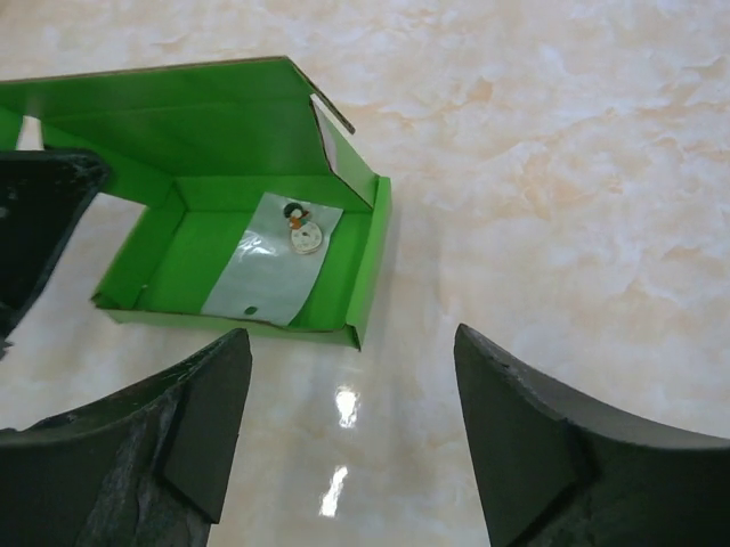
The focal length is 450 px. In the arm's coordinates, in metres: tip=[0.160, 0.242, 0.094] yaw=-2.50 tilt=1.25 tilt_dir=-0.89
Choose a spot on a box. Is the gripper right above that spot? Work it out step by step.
Box: pixel (196, 139)
Where the gripper would land: (372, 376)
Gap right in the picture ≈ -0.066 m
Gap up in the picture ≈ 0.084 m
Picture right, in the arm's axes = (cos(yaw), sin(yaw)) = (cos(-2.50), sin(-2.50)) = (-0.801, -0.598)
Picture up, in the arm's axes = (-sin(yaw), cos(yaw)) = (0.598, -0.801)
Move = gap right × picture right + gap up × picture up = -0.066 × (-0.801, -0.598) + 0.084 × (0.598, -0.801) = (0.103, -0.028) m
Target = tip + move = (0.160, 0.242) + (0.103, -0.028) = (0.263, 0.214) m
Length of the move = √(0.103² + (-0.028)²) = 0.107 m
Lined up (within 0.02 m)? 0.107 ≥ 0.02, so no
